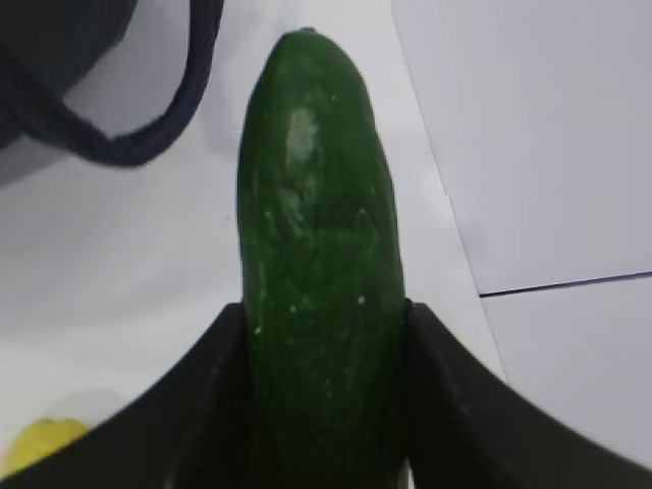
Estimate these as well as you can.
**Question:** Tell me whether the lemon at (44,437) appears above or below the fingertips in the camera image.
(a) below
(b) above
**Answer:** (a) below

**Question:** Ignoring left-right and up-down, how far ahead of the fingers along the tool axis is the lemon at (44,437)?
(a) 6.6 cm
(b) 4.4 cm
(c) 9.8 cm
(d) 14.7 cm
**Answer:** (a) 6.6 cm

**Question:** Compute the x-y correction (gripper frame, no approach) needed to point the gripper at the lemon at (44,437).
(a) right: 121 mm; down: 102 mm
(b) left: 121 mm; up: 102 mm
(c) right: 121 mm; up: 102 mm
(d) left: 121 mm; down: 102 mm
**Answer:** (d) left: 121 mm; down: 102 mm

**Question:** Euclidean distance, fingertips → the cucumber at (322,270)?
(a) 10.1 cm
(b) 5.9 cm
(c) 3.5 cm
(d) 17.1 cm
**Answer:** (c) 3.5 cm

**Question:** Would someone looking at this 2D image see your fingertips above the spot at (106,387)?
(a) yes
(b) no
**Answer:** (a) yes

